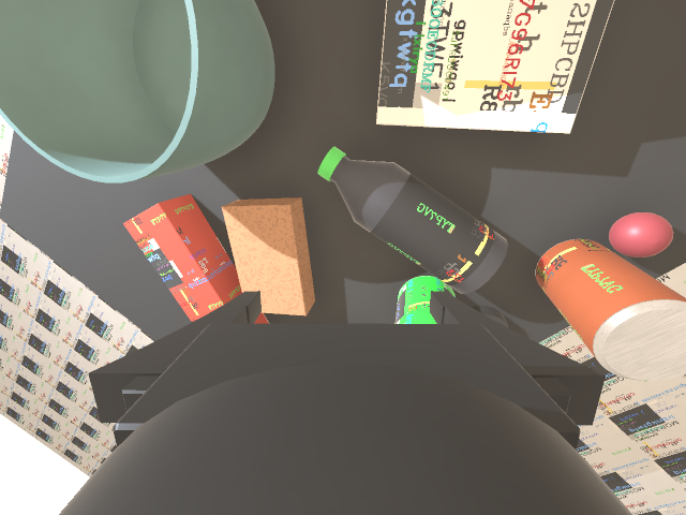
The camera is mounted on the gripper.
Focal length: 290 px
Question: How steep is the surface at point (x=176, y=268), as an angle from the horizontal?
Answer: roughly 0°

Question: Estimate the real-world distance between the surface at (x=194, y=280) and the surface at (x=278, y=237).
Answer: roughly 12.3 centimeters

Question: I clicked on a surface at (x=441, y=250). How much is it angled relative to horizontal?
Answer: roughly 1°

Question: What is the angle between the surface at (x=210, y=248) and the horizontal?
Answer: roughly 90°

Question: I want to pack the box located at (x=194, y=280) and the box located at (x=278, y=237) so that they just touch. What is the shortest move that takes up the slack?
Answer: roughly 0.9 centimeters

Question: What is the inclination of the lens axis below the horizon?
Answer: roughly 63°

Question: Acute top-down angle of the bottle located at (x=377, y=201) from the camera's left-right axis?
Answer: roughly 31°

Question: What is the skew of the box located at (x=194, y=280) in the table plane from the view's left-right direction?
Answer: roughly 64°

